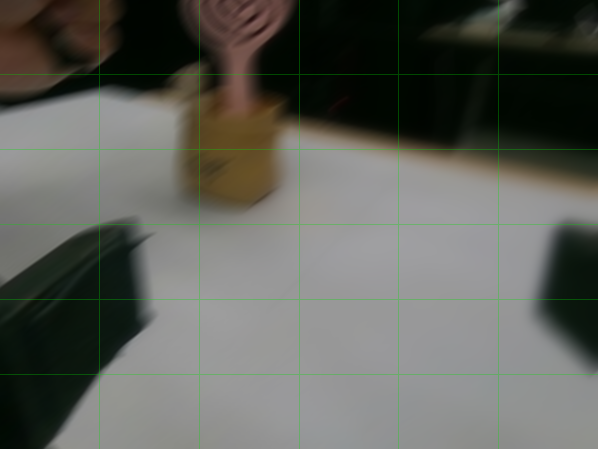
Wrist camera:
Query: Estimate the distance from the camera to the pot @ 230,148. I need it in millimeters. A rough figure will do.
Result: 306 millimetres.
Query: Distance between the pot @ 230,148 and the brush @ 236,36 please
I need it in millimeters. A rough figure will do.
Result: 78 millimetres.
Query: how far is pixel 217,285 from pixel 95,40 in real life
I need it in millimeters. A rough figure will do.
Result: 161 millimetres.
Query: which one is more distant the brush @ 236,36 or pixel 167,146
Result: Pixel 167,146.
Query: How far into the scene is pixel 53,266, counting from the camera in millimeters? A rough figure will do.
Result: 69 millimetres.
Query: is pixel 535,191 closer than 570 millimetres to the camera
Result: Yes.
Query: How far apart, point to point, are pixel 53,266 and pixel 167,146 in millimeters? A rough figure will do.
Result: 404 millimetres.
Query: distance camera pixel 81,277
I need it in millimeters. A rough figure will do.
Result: 69 millimetres.
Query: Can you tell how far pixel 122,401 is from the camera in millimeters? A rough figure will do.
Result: 176 millimetres.
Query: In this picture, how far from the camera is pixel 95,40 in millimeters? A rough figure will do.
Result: 238 millimetres.
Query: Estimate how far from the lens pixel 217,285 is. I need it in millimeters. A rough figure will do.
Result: 247 millimetres.
